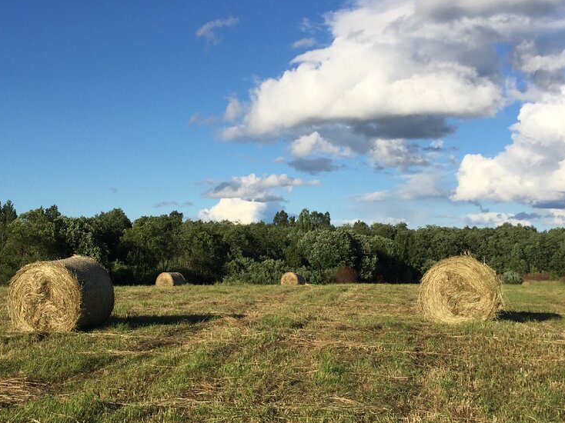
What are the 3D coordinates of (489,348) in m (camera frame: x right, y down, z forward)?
(3.99, 2.68, 11.49)

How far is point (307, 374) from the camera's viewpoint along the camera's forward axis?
8.24 meters

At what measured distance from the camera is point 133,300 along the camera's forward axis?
20.8 m

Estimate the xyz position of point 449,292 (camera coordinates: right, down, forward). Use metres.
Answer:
(4.49, 2.23, 16.00)

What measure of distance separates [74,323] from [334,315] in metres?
7.77

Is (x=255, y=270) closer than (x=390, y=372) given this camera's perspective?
No

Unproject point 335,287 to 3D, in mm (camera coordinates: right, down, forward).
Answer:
(2968, 4415, 33276)

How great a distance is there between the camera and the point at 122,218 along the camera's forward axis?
7440 centimetres

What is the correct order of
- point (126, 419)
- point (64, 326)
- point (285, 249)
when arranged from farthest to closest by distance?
point (285, 249)
point (64, 326)
point (126, 419)

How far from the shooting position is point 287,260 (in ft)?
212

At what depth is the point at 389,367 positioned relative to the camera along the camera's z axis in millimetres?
9013

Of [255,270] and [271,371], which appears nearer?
[271,371]

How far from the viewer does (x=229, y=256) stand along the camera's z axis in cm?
6298

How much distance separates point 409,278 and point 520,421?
72955 millimetres

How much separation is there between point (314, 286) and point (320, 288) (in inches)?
147

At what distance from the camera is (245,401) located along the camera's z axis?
6.60m

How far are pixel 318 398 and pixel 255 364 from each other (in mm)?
2050

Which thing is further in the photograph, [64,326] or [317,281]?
[317,281]

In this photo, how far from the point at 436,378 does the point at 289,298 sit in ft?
51.0

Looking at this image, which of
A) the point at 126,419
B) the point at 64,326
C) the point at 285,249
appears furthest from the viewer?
the point at 285,249

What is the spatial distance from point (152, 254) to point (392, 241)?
33012 millimetres

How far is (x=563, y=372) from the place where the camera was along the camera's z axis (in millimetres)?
9373

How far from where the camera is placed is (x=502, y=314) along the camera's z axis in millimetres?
18020
